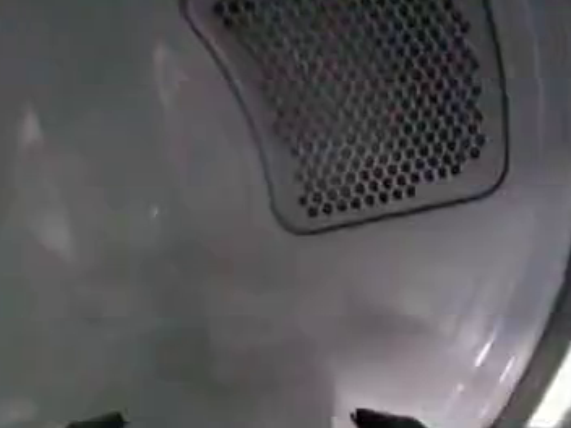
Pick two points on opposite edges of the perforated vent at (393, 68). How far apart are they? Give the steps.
Real span ≈ 17.0 cm
Edges: (243, 98), (494, 48)
Span in pixels = sqrt((494 - 243)^2 + (98 - 48)^2) = 256 px
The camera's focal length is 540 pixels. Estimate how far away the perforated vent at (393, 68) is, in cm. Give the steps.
Distance = focal length * real span / span in pixels = 540 * 17.0 / 256 = 35.9 cm
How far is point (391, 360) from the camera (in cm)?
39.0
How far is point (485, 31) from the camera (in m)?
0.346
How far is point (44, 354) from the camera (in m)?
0.359
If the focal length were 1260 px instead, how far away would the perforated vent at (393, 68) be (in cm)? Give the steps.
Distance = focal length * real span / span in pixels = 1260 * 17.0 / 256 = 83.7 cm
